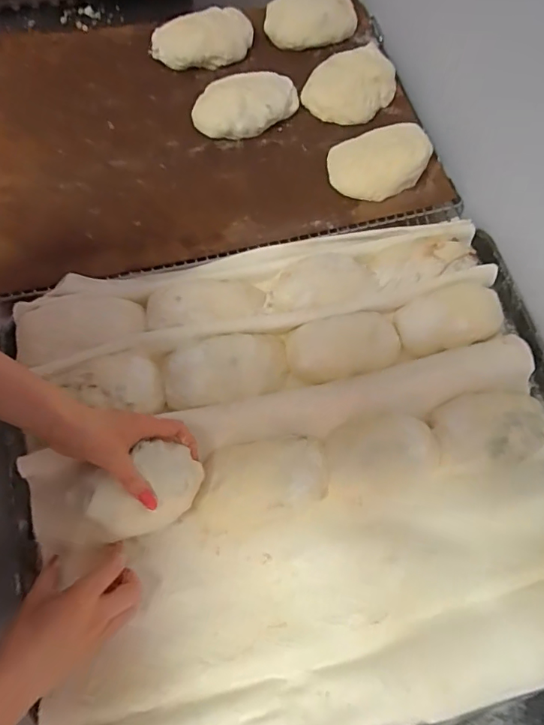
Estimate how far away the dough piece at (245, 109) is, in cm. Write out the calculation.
Edges: (191, 118), (297, 92)
Physical span ≈ 14.9 cm
Span in the image = √((297 - 191)² + (118 - 92)²) = 109 px
Focal length ≈ 490 px
Depth = focal length × physical span / span in the image = 490 × 14.9 / 109 = 67.0 cm
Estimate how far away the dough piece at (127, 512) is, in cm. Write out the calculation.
Edges: (89, 519), (189, 450)
Physical span ≈ 11.3 cm
Span in the image = √((189 - 89)² + (519 - 450)²) = 121 px
Depth = focal length × physical span / span in the image = 490 × 11.3 / 121 = 45.8 cm
